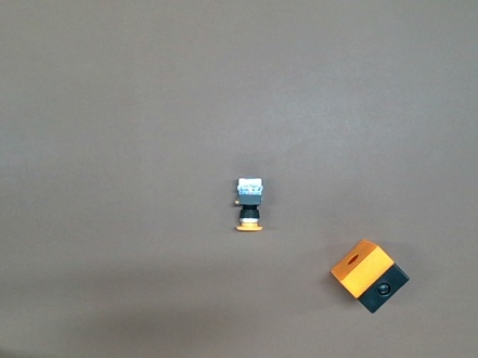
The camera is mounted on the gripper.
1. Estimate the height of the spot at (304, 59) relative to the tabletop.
Its height is 0.0cm.
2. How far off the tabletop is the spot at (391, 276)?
Its height is 7.6cm.
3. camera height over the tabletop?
The camera is at 63.6cm.
